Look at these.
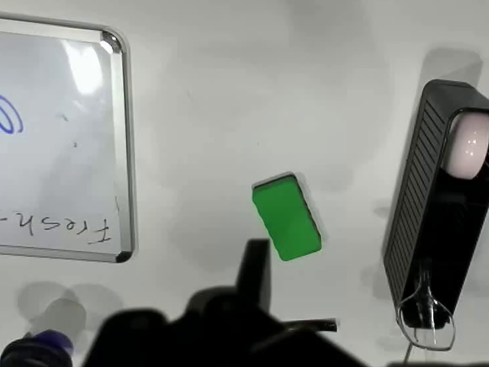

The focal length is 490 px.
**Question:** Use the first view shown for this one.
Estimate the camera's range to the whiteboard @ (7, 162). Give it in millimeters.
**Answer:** Somewhere near 586 mm.

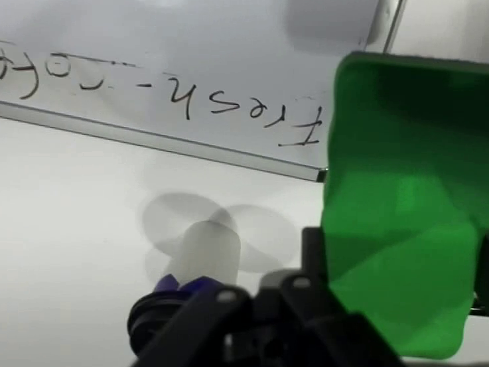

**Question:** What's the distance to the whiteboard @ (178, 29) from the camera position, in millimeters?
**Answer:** That's 312 mm.

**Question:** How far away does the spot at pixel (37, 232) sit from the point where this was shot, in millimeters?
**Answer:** I'd say 461 mm.

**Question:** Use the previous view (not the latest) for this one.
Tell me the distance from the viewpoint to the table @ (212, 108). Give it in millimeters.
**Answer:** The camera is 548 mm from the table @ (212, 108).

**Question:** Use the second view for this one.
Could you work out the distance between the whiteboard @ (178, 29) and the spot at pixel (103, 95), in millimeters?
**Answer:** About 76 mm, straight-line.

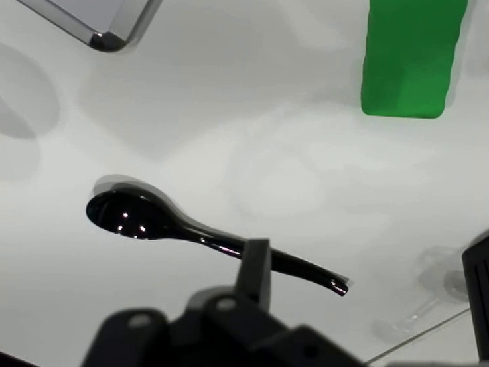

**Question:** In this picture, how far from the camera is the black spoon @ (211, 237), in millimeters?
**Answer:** It's roughly 448 mm from the lens.

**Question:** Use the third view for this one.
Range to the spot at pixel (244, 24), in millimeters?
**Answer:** I'd estimate 320 mm.

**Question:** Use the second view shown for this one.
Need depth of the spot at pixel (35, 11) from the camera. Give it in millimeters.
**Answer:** Approximately 323 mm.

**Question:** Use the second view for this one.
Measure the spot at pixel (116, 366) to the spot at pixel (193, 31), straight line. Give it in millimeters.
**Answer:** Around 439 mm, point to point.

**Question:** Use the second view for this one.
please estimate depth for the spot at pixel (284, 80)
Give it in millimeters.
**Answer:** Estimated at 318 mm.

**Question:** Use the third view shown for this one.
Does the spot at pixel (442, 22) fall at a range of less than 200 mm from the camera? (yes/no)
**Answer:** no

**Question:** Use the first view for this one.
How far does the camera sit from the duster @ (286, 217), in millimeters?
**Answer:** Somewhere near 579 mm.

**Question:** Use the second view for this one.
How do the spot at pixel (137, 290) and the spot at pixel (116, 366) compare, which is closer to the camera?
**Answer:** The spot at pixel (137, 290) is in front.

